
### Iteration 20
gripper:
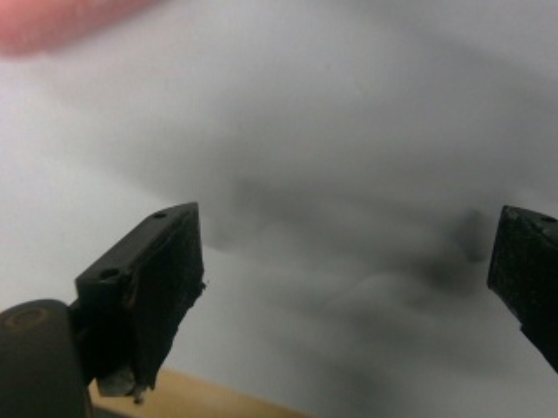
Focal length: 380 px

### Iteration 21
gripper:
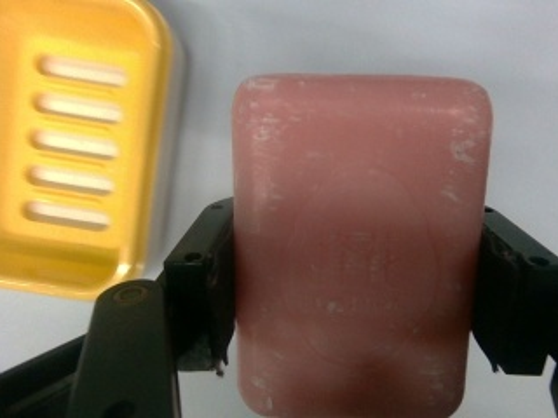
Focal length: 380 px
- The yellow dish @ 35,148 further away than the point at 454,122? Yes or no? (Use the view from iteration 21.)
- yes
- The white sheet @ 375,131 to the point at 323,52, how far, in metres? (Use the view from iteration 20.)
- 0.026 m
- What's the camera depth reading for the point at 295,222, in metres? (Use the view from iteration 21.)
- 0.066 m
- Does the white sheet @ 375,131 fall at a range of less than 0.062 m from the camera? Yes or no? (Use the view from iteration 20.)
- no
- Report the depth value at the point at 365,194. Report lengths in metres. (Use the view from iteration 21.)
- 0.064 m
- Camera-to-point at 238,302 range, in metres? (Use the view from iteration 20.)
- 0.127 m
